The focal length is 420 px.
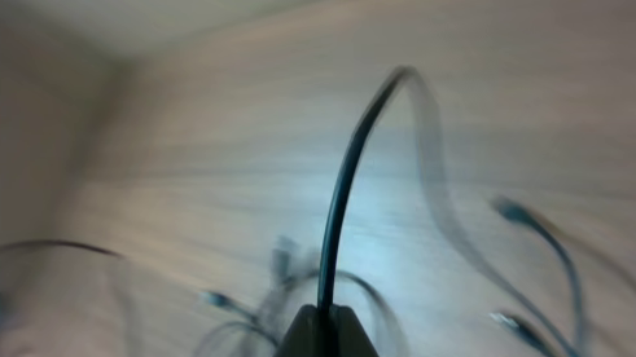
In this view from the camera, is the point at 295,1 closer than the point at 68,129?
Yes

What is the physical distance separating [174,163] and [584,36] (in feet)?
1.721

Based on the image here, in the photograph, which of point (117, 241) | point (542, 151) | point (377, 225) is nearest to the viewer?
point (542, 151)

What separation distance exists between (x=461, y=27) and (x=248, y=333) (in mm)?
352

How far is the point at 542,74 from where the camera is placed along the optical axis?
314 mm

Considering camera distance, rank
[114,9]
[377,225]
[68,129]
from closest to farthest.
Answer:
[377,225]
[114,9]
[68,129]

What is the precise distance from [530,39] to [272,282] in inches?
12.38

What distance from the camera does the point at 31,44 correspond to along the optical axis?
818 mm

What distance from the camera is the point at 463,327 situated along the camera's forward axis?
0.940 ft

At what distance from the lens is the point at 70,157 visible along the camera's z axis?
2.905 ft

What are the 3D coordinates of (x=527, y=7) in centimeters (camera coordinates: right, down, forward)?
(17.5, -14.3, 34.1)

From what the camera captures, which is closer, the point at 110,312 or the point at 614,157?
the point at 614,157

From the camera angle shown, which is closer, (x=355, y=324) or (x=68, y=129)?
(x=355, y=324)

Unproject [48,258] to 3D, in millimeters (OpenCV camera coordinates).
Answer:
(-507, 150, 800)

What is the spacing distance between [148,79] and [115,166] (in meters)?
0.178

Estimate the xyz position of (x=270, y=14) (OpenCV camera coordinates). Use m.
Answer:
(-0.069, -0.237, 0.605)

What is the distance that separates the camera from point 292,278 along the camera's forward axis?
40.0cm

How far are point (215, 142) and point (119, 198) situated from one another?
0.782ft

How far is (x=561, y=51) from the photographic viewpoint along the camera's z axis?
31.0 centimetres

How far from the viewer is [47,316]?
2.337ft

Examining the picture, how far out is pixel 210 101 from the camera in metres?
0.621

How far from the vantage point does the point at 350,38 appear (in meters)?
0.472

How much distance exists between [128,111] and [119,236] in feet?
0.901
